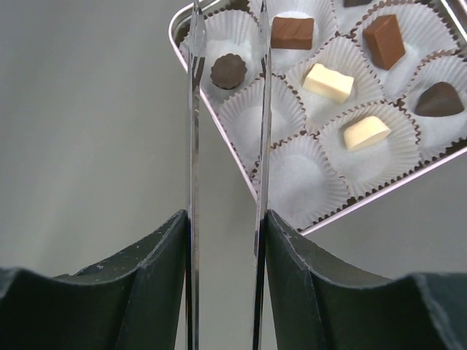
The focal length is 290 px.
If a robot mixed up left and right and fetched what it thought was the left one of the cream chocolate near [325, 82] and the dark brown chocolate near [440, 101] in this image, which would it bring, the dark brown chocolate near [440, 101] or the cream chocolate near [325, 82]?
Options: the cream chocolate | the dark brown chocolate
the dark brown chocolate
To tow the dark brown chocolate near [440, 101] toward the nearer side edge of the picture, do you pull it right?
Options: yes | no
yes
Suppose the picture is rotated 270 degrees counterclockwise. Is the tray near [454, 16] then in the bottom or top half?
Options: bottom | top
bottom
Is the small brown chocolate near [383, 38] inside a full-height crop that spans from the image's left edge to the gripper?
Options: yes | no
no
Sweeping left in the camera image, does the gripper travel toward or away from the cream chocolate near [325, 82]?
Options: toward | away from
away from
